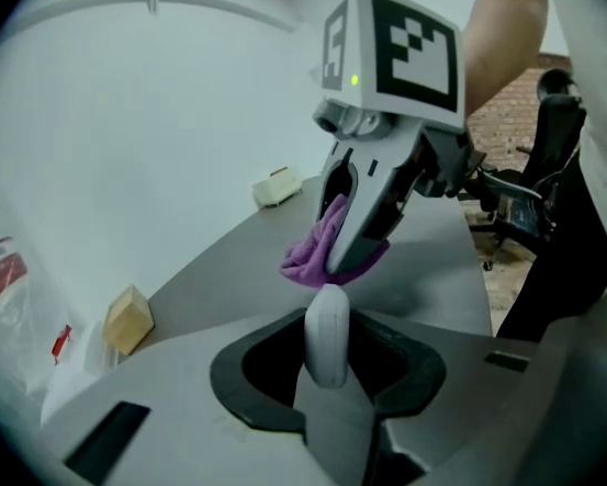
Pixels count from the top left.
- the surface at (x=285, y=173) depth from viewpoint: 0.725 m.
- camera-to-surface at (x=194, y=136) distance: 0.550 m.
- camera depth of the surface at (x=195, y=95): 0.505 m.
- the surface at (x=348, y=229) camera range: 0.121 m.
